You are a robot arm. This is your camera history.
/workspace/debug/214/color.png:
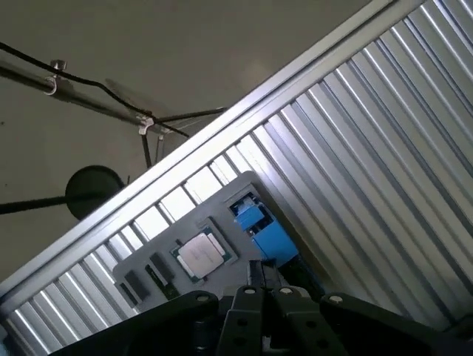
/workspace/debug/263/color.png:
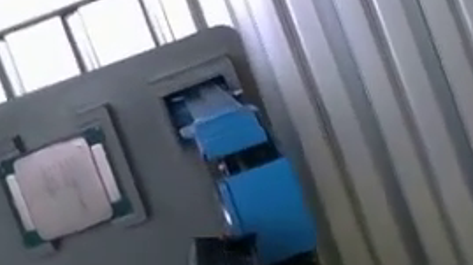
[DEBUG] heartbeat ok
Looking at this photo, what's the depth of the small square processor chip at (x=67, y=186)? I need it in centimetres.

32.6

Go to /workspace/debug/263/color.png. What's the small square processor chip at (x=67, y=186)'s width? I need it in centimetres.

5.0

